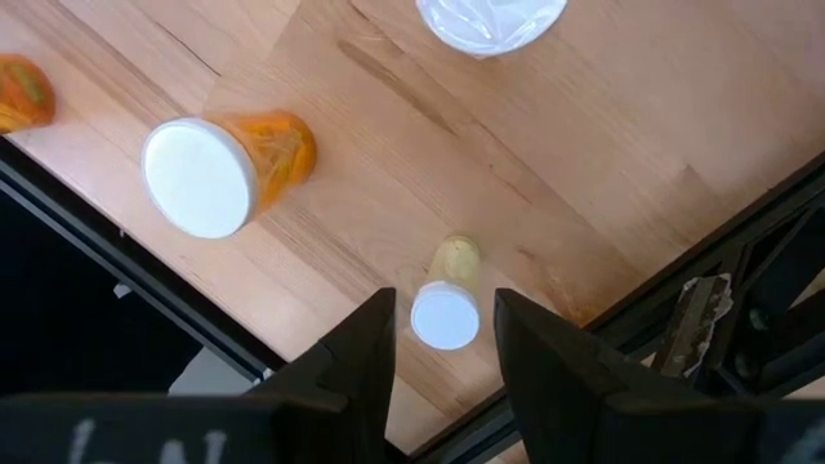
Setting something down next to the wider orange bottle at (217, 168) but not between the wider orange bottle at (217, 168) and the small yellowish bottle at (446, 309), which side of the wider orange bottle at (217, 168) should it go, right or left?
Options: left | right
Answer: left
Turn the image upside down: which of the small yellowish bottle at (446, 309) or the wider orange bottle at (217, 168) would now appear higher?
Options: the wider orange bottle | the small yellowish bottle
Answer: the small yellowish bottle
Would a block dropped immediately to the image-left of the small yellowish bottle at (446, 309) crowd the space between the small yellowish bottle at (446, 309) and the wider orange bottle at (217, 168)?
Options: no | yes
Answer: yes
